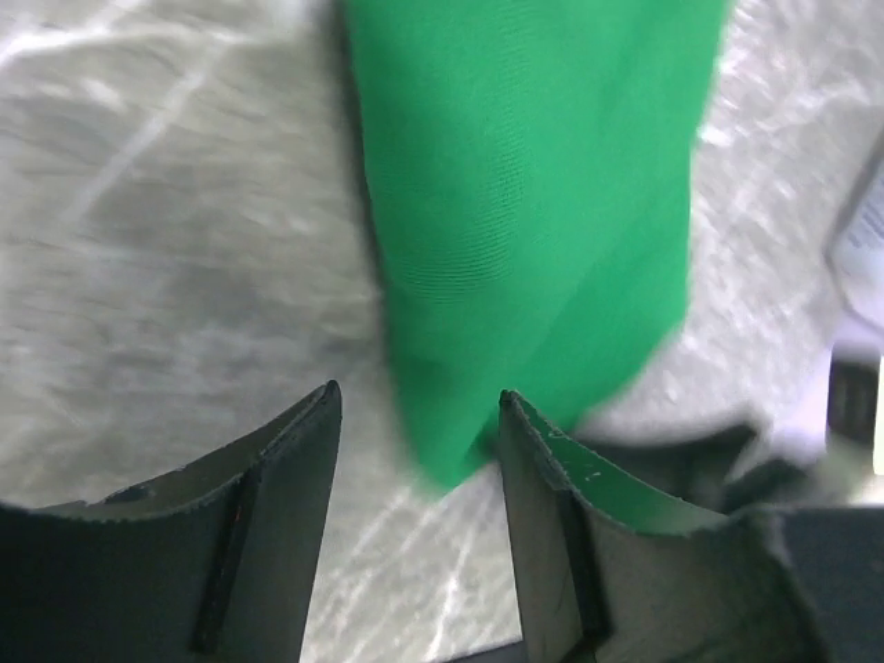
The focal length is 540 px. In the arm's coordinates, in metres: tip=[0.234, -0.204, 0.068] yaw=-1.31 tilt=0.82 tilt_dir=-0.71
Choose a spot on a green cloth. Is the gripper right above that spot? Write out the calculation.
Green cloth: pixel (539, 207)
Where the gripper would land: (316, 332)
Offset right in the picture ≈ 0.057 m
Offset up in the picture ≈ 0.043 m
Picture right, in the arm's axes = (cos(yaw), sin(yaw)) = (cos(-1.31), sin(-1.31)) = (0.258, -0.966)
Picture up, in the arm's axes = (-sin(yaw), cos(yaw)) = (0.966, 0.258)
Move = offset right × picture right + offset up × picture up = 0.057 × (0.258, -0.966) + 0.043 × (0.966, 0.258) = (0.056, -0.044) m
Goal = tip + move = (0.234, -0.204) + (0.056, -0.044) = (0.290, -0.248) m
Distance to move = √(0.056² + (-0.044)²) = 0.071 m
Lined up (within 0.02 m)? 0.071 ≥ 0.02, so no
